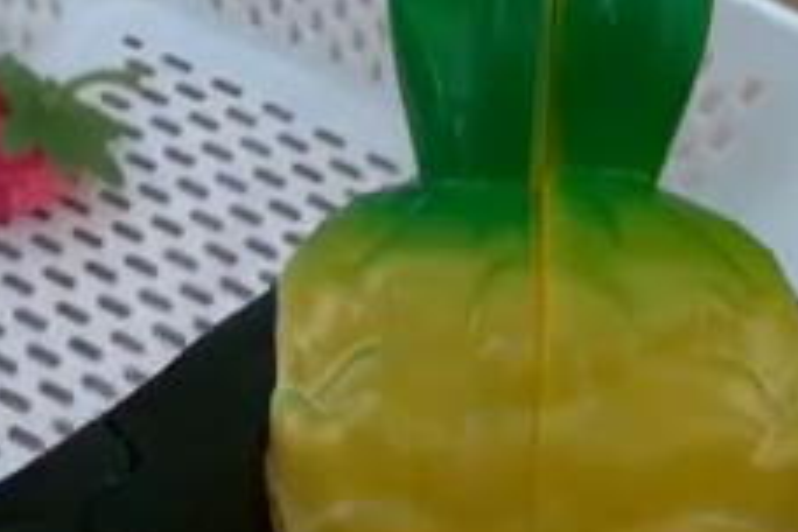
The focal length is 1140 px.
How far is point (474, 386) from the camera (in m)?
0.066
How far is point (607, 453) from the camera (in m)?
0.064
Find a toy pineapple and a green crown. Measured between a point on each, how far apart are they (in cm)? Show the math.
Toy pineapple: pixel (540, 435), depth ~ 6.5 cm
Green crown: pixel (554, 1), depth ~ 7.7 cm
Offset across the image ~ 2.6 cm
Depth offset = 7.7 - 6.5 = 1.2 cm
Total distance = sqrt(offset across the image**2 + depth offset**2) = sqrt(2.6**2 + 1.2**2) = 2.9 cm
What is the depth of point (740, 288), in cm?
7.1
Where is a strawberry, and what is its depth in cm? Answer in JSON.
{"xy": [1, 148], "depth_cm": 23.8}
